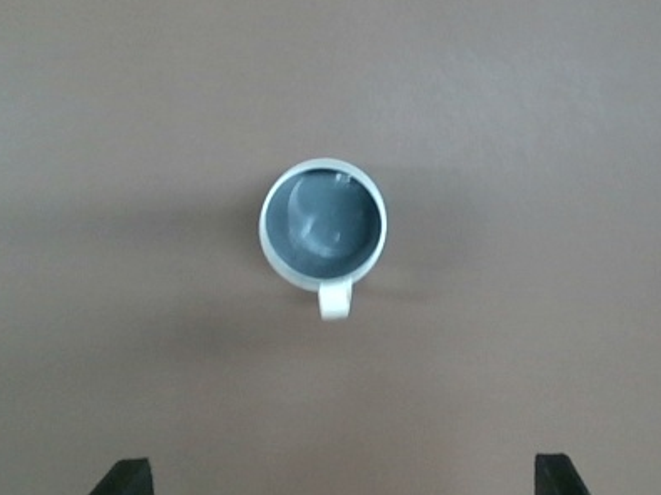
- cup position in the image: [327, 223]
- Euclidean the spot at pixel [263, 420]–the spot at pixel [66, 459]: 0.17 m
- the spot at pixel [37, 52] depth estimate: 0.51 m
